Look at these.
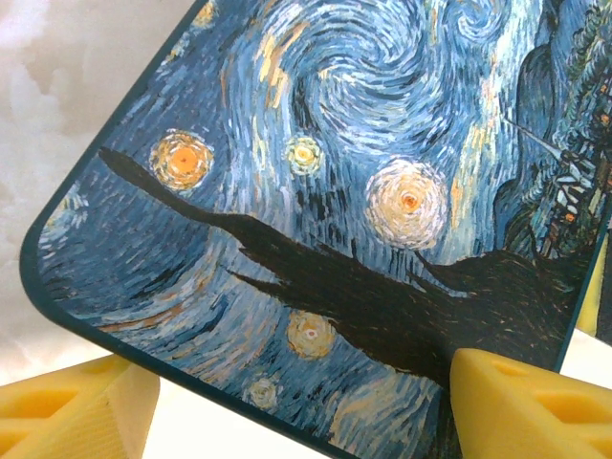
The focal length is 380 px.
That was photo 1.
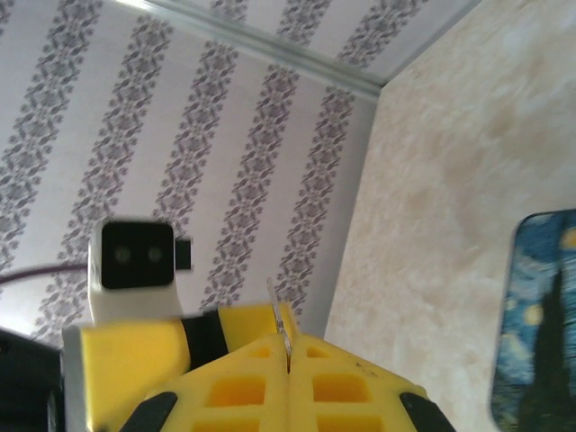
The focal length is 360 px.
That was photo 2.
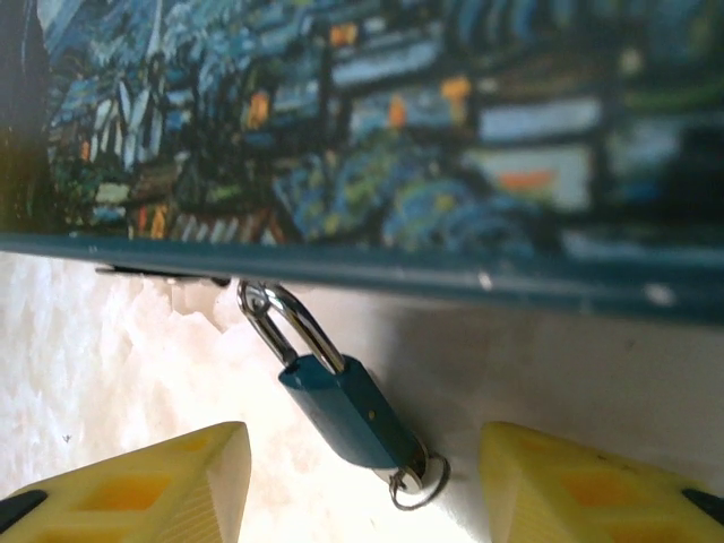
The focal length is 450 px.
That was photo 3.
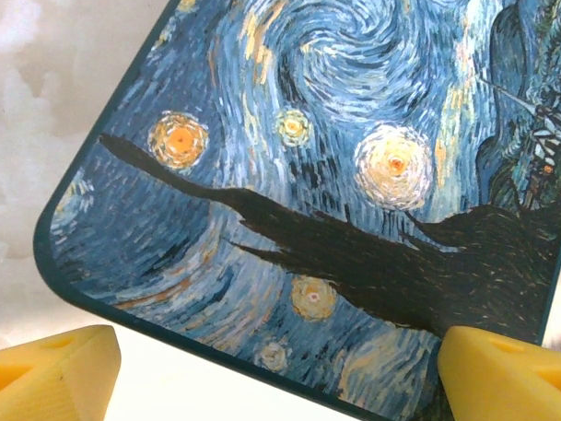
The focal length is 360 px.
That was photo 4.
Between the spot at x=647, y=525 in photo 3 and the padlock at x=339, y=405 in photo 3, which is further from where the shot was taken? The padlock at x=339, y=405 in photo 3.
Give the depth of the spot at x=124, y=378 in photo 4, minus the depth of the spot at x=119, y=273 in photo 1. 6.4cm.
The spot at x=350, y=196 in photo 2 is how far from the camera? 76.9cm.
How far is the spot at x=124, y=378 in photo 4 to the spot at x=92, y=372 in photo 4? 6.3cm.
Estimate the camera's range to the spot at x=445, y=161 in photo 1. 9.3cm.
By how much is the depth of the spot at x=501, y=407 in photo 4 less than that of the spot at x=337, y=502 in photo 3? 5.0cm.
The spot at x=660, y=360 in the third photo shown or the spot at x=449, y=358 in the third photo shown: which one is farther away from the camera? The spot at x=449, y=358 in the third photo shown.
